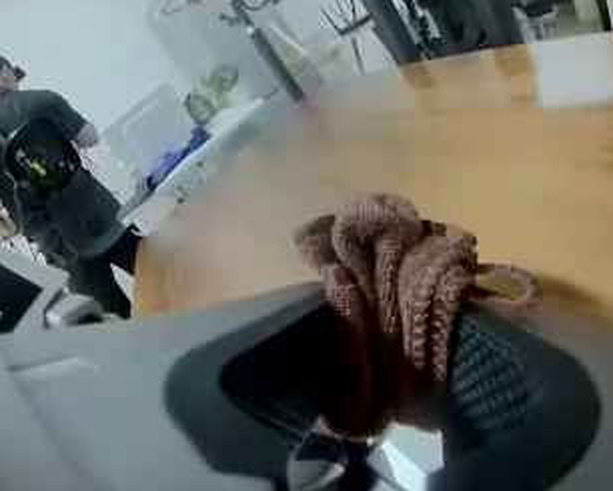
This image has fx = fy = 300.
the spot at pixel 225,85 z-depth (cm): 105
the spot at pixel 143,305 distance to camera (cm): 46
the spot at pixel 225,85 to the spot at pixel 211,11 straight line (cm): 67
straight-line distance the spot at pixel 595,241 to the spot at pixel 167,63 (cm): 222
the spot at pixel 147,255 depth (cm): 61
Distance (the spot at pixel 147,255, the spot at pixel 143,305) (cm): 18
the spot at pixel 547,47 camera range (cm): 23
